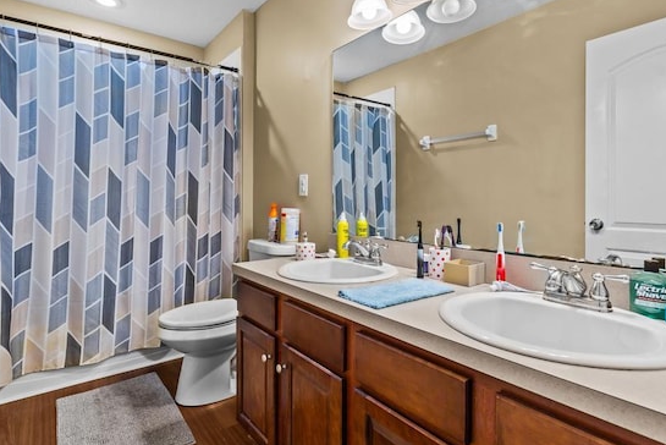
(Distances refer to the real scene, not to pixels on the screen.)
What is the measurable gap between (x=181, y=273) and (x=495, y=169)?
6.50 feet

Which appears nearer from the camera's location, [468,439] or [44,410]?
[468,439]

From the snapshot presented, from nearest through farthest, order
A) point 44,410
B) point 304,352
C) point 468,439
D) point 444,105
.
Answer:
point 468,439, point 304,352, point 444,105, point 44,410

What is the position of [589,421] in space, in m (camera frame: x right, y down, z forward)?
(0.40, 0.31, 0.59)

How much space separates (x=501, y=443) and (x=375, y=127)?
1354mm

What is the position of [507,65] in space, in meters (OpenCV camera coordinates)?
(0.58, -0.53, 1.25)

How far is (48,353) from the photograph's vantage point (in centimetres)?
201

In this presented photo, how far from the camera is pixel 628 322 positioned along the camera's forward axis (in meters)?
0.82

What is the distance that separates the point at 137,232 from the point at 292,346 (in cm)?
150

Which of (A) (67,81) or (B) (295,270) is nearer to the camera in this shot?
(B) (295,270)

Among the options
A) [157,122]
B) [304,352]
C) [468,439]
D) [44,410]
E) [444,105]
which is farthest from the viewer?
[157,122]

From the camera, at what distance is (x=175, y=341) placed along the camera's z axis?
1830 millimetres

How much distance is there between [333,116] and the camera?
192cm

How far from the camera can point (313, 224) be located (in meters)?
2.11

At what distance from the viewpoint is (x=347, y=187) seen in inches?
74.2

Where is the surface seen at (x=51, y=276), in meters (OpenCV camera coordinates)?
(-1.57, 0.30, 1.99)

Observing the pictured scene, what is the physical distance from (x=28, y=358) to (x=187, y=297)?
0.88m

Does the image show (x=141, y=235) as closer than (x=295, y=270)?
No

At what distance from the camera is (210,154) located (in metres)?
2.46

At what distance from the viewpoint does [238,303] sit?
158 centimetres

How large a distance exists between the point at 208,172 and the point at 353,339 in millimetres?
1820

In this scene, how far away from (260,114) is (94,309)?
5.26 feet

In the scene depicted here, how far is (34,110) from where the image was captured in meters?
1.92
